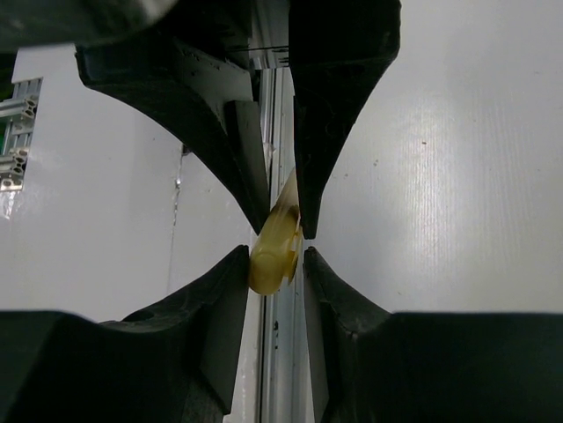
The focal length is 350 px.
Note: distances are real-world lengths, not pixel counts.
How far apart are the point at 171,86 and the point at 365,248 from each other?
37.7 cm

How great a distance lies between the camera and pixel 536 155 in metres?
0.39

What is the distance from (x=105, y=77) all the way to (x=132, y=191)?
0.54 metres

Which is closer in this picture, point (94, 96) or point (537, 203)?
point (537, 203)

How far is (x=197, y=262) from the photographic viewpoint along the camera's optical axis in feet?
1.64

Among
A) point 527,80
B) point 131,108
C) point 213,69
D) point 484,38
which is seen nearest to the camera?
point 213,69

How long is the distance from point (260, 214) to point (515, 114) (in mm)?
390

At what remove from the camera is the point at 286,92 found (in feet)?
1.71

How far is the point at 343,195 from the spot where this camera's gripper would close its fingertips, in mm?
315

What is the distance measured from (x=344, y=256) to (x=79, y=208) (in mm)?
468

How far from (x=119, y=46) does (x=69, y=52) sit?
794mm

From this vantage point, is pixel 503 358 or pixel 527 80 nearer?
pixel 503 358

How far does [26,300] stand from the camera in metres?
0.59

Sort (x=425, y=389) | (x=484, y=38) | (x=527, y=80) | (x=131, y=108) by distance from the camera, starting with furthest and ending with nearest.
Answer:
(x=131, y=108)
(x=484, y=38)
(x=527, y=80)
(x=425, y=389)

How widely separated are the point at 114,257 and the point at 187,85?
0.55 m

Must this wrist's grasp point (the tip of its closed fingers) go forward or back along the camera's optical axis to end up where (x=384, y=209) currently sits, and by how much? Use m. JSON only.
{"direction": "forward", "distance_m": 0.282}

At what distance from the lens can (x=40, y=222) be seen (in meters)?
0.62

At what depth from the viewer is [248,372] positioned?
441mm

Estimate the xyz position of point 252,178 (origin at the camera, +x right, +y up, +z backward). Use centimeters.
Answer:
(-1.5, 1.3, -14.2)

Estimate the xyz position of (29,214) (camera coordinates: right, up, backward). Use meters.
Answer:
(-0.483, -0.010, -0.634)

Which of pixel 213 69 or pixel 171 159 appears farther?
pixel 171 159

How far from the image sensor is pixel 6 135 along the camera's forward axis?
0.70 meters

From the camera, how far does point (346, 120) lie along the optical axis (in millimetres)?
103

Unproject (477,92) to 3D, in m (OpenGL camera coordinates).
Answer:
(0.232, 0.143, -0.423)

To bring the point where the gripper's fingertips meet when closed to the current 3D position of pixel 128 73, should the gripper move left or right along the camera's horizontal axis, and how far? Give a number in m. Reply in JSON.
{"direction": "left", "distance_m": 0.028}

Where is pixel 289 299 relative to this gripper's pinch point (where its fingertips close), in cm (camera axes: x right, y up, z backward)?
(0.7, -10.1, -31.2)

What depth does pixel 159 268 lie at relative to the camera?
52.1cm
